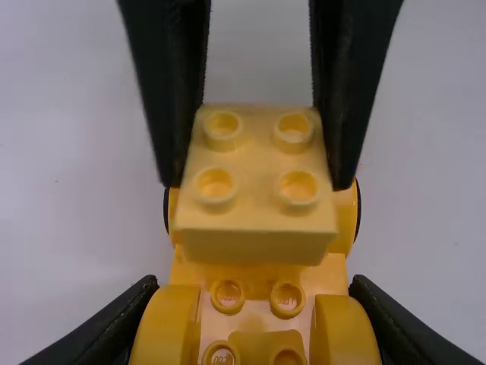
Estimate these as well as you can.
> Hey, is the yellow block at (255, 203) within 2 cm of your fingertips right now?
Nope
